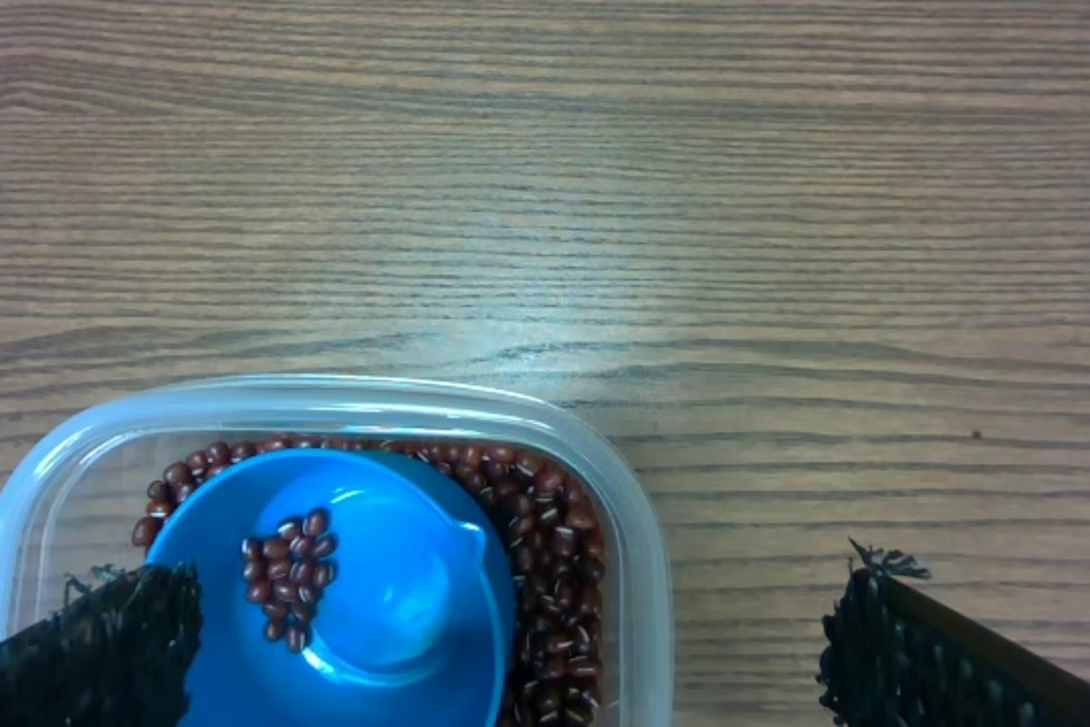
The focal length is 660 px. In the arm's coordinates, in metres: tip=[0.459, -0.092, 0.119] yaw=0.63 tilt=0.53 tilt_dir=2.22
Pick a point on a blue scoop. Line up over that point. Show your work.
Blue scoop: at (400, 665)
Spot straight below the gripper: (528, 522)
Gap right in the picture ≈ -0.034 m
Gap up in the picture ≈ -0.040 m
Picture right, in the arm's axes = (cos(yaw), sin(yaw)) = (cos(0.63), sin(0.63)) = (0.808, 0.589)
Picture up, in the arm's axes = (-sin(yaw), cos(yaw)) = (-0.589, 0.808)
Move = gap right × picture right + gap up × picture up = -0.034 × (0.808, 0.589) + (-0.040) × (-0.589, 0.808) = (-0.004, -0.052) m
Target = tip + move = (0.459, -0.092) + (-0.004, -0.052) = (0.455, -0.144) m
Length of the move = √((-0.004)² + (-0.052)²) = 0.052 m
Lined up to begin with (within 0.02 m)? 0.052 ≥ 0.02, so no
